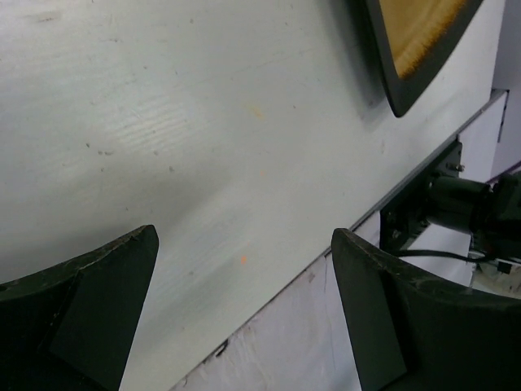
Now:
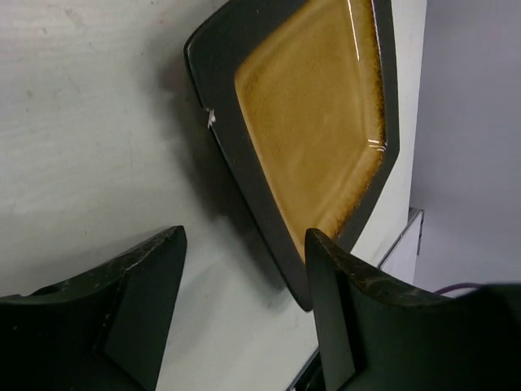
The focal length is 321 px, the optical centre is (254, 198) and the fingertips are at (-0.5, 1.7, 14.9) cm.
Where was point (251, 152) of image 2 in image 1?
out of view
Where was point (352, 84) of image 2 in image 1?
out of view
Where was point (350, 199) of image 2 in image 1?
[436, 29]
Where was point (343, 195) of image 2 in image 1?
[430, 24]
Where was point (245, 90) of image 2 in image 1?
out of view
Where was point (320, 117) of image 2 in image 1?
out of view
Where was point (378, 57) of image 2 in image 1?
out of view
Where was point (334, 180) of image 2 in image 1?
[422, 8]
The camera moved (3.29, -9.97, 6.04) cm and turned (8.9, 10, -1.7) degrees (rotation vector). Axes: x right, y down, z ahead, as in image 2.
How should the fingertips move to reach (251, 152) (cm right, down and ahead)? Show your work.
Same point in image 1: out of view, so can't triangulate
Depth ≈ 15.1 cm
Right of the camera = (x - centre x) * depth / focal length = (251 - 254) * 15.1 / 321 = -0.1 cm
Down from the camera = (y - centre y) * depth / focal length = (152 - 198) * 15.1 / 321 = -2.2 cm
From the fingertips = (right, down, depth) - fingertips = (-0.1, -2.2, 15.1) - (-0.5, 1.7, 14.9) = (0.4, -3.9, 0.2) cm
Is that point where the fingertips would close? no
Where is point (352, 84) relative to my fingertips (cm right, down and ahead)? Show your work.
Same point in image 1: out of view, so can't triangulate
Depth ≈ 24.8 cm
Right of the camera ≈ 7.7 cm
Down from the camera ≈ -8.9 cm
From the fingertips = (right, down, depth) - fingertips = (7.7, -8.9, 24.8) - (-0.5, 1.7, 14.9) = (8.2, -10.6, 9.9) cm
Is that point where the fingertips would close? no
